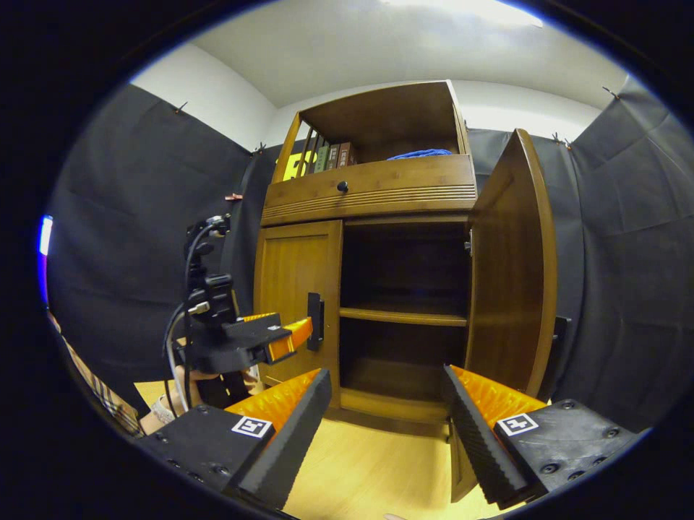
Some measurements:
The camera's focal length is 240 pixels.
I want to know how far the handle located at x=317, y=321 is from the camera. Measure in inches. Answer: 18.8 in.
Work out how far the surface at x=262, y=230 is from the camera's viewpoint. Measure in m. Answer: 0.624 m.
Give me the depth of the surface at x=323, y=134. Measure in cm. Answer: 89.5 cm.
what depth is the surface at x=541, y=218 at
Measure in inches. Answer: 4.6 in.
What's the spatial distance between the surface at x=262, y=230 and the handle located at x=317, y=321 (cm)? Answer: 33.3 cm.
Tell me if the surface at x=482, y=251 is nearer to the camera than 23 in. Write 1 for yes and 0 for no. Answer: 1
